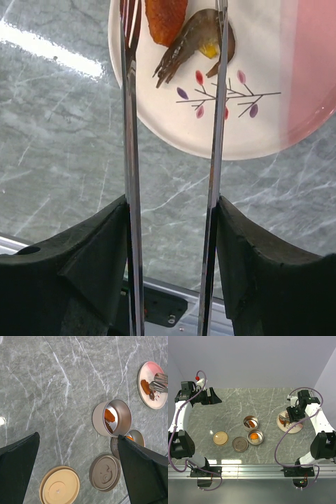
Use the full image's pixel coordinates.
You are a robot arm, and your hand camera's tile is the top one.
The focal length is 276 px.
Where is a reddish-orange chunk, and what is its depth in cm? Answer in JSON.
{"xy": [166, 17], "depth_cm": 20.6}
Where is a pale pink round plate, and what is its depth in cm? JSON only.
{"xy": [317, 70], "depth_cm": 23.1}
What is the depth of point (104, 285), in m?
0.097
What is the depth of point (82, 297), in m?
0.076
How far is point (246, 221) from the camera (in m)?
0.104
